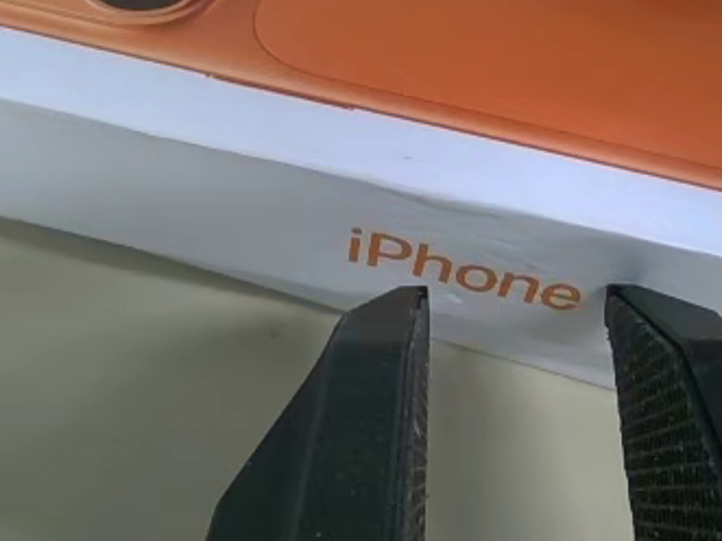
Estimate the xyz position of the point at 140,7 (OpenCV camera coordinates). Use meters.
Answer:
(-0.027, -0.032, 0.106)

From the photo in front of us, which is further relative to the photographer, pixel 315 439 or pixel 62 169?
pixel 62 169

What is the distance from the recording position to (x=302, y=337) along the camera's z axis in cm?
12.3

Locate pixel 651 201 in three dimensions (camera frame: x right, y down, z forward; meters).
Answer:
(0.033, -0.008, 0.094)

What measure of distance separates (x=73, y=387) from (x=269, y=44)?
51 millimetres

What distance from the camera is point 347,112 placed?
3.88 inches

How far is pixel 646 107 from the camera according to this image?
0.102m

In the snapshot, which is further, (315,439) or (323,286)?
(323,286)

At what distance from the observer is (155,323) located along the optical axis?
121 millimetres

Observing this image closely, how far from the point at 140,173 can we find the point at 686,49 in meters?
0.071

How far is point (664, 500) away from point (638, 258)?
29mm

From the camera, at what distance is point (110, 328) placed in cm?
12.0

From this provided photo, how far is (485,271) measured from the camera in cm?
10.3

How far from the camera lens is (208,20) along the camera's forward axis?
105 mm

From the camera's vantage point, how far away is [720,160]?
98 millimetres

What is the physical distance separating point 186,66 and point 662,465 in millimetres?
68

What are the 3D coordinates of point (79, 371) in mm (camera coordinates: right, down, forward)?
(-36, 13, 116)

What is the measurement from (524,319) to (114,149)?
54mm

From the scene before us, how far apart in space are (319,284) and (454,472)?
0.101ft

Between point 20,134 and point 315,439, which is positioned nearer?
point 315,439

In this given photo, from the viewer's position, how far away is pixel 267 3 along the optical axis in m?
0.108
